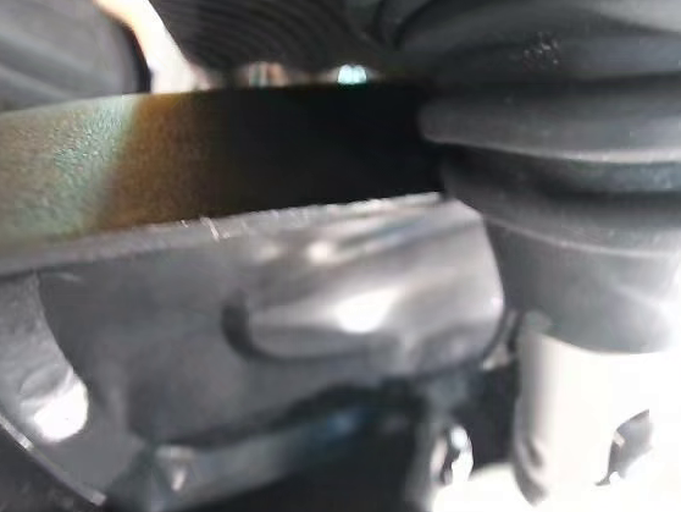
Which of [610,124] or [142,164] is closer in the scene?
[610,124]

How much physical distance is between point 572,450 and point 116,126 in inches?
8.70

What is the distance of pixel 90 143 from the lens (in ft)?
0.32

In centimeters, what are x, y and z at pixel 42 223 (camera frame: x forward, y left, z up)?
(7.6, 6.2, 0.7)

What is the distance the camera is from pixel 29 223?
0.08m

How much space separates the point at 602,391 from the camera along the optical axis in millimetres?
105

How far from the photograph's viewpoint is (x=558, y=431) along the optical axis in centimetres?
16.2

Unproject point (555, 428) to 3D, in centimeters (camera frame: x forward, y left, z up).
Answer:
(16.0, -9.4, -7.5)

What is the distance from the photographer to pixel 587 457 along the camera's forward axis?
0.17m

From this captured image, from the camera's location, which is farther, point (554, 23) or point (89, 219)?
point (89, 219)

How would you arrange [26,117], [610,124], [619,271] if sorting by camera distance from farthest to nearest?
[26,117]
[619,271]
[610,124]

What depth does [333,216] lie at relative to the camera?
0.08 meters

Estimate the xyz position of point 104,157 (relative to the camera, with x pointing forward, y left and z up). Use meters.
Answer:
(0.095, 0.061, 0.025)

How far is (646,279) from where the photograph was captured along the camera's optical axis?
0.07m

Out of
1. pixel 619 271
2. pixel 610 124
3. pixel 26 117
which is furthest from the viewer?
pixel 26 117

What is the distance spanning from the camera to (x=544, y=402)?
150mm

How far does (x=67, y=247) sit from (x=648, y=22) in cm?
10.1

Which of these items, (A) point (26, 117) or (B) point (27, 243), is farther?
(A) point (26, 117)

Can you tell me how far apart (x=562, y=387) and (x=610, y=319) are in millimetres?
70

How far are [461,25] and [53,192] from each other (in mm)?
118

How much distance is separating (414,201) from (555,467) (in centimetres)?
18.0

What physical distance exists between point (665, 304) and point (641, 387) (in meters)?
0.04

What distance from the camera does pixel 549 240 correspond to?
0.232 ft
